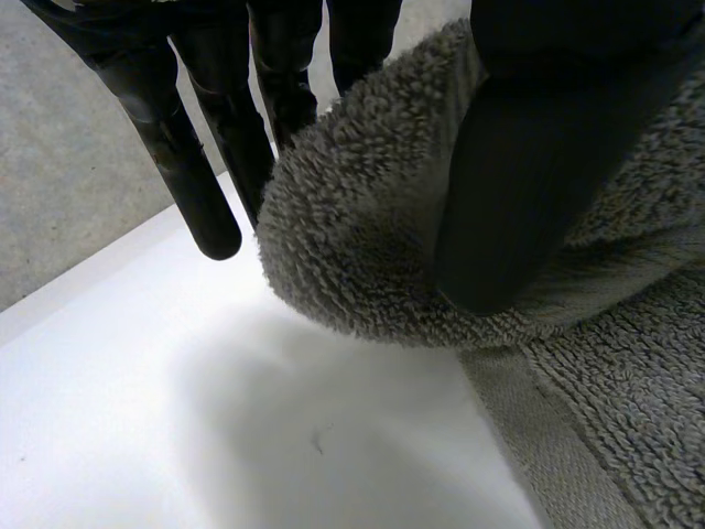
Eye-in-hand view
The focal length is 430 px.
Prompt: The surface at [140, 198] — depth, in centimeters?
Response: Depth: 57.1 centimeters.

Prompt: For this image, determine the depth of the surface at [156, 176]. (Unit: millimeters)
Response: Close to 579 millimeters.

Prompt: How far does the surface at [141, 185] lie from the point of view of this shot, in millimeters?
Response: I'd say 570 millimeters.

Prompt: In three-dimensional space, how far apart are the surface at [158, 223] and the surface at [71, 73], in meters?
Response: Straight line: 0.198 meters.

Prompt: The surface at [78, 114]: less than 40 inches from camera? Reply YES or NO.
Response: YES

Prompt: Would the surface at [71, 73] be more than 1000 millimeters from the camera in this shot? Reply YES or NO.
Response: NO

